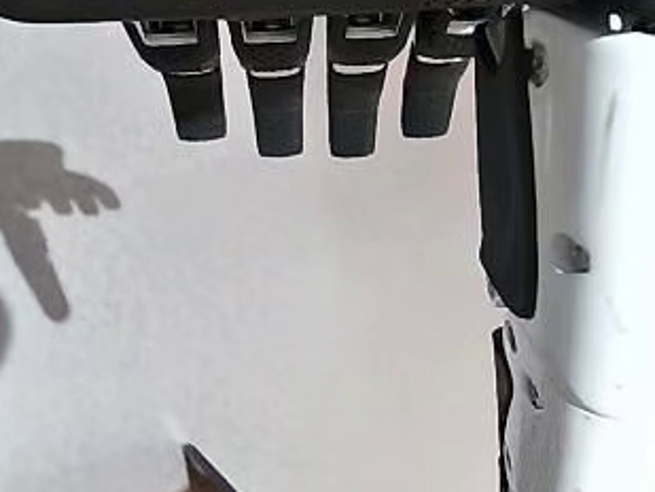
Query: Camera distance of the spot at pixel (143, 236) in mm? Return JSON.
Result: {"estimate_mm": 608}
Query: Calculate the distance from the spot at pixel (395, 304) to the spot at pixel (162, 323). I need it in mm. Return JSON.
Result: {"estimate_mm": 283}
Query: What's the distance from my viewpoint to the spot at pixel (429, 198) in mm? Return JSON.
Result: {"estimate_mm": 834}
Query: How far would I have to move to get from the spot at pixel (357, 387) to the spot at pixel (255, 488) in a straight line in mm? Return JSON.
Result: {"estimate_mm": 151}
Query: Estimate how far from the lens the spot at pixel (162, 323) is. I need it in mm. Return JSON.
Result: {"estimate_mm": 614}
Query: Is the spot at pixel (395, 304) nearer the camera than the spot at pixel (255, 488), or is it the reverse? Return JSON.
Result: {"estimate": "spot at pixel (255, 488)"}
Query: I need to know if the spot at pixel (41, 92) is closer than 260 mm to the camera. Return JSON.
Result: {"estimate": false}
